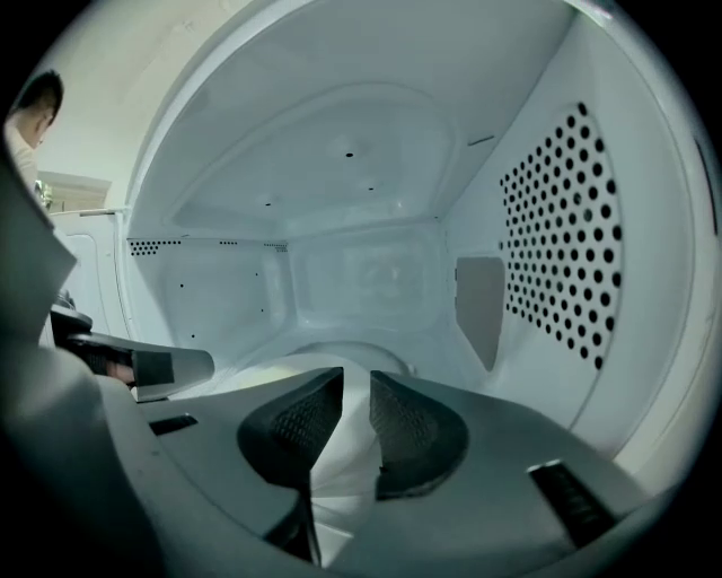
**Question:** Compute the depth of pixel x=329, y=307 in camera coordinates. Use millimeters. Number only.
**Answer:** 324

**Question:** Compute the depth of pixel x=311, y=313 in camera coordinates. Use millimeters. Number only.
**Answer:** 337

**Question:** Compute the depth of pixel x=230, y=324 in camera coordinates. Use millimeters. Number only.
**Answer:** 218

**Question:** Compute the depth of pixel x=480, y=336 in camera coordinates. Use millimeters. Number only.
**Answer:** 107

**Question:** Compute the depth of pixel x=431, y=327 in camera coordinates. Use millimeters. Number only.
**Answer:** 261

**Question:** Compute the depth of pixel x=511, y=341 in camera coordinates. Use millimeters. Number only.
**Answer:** 64

